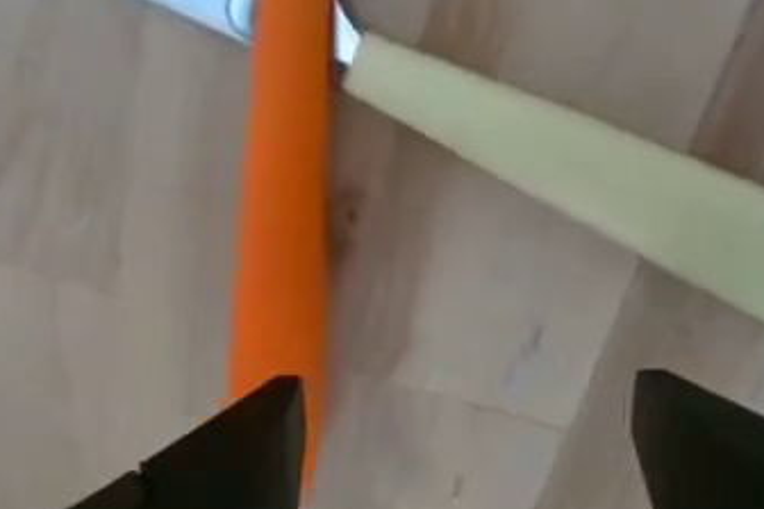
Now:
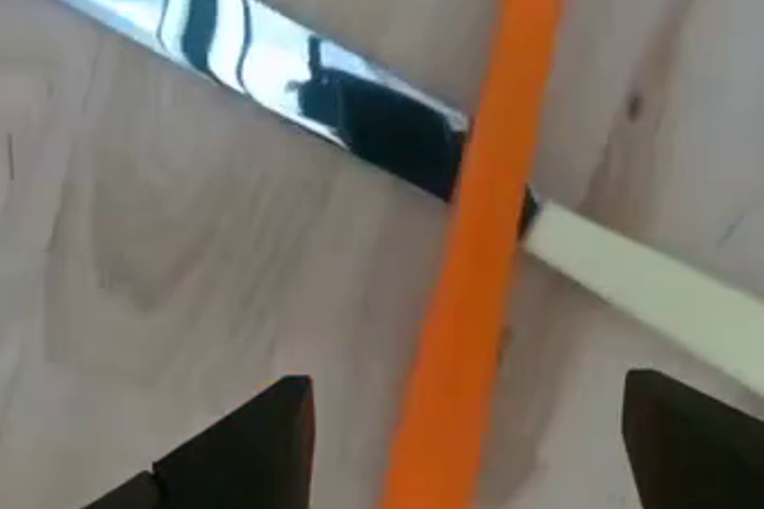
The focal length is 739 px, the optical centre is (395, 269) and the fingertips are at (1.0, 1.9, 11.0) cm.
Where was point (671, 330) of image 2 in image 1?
[544, 191]
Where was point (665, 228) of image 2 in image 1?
[526, 56]
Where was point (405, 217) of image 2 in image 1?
[223, 66]
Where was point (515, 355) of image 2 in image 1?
[369, 214]
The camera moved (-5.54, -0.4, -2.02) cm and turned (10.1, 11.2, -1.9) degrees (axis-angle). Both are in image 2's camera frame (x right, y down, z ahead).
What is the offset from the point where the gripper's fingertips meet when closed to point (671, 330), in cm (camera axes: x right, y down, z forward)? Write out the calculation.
Same point in image 1: (544, 191)
Lens distortion: small
Corrected for the turn = (544, 191) rotated by (-10.1, -11.2, 1.9) degrees = (397, 325)
Disparity in x = 397 - 671 = -274 px
Pixels from centre = 397 - 395 = 2 px
Depth = (focal length · move right - pixels from centre · move ahead) / disparity = (739 · (-5.54) - 2 · (-2.02)) / (-274) = (-4094.06 - (-4.04)) / (-274) = -4090.02 / (-274) = 14.9 cm
Right of the camera = (x - centre x) · depth / focal length = (671 - 395) · 14.9 / 739 = 5.6 cm
Down from the camera = (y - centre y) · depth / focal length = (330 - 269) · 14.9 / 739 = 1.2 cm
Offset = (right, down, depth) - fingertips = (5.6, 1.2, 14.9) - (1.0, 1.9, 11.0) = (4.6, -0.7, 3.9) cm
Would the fingertips close on that exact spot? no
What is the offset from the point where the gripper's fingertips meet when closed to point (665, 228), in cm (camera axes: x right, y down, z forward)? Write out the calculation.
Same point in image 1: (526, 56)
Lens distortion: small
Corrected for the turn = (526, 56) rotated by (-10.1, -11.2, 1.9) degrees = (382, 196)
Disparity in x = 382 - 665 = -283 px
Pixels from centre = 382 - 395 = -13 px
Depth = (focal length · move right - pixels from centre · move ahead) / disparity = (739 · (-5.54) - (-13) · (-2.02)) / (-283) = (-4094.06 - 26.26) / (-283) = -4120.32 / (-283) = 14.6 cm
Right of the camera = (x - centre x) · depth / focal length = (665 - 395) · 14.6 / 739 = 5.3 cm
Down from the camera = (y - centre y) · depth / focal length = (228 - 269) · 14.6 / 739 = -0.8 cm
Offset = (right, down, depth) - fingertips = (5.3, -0.8, 14.6) - (1.0, 1.9, 11.0) = (4.3, -2.7, 3.6) cm
Would the fingertips close on that exact spot? no
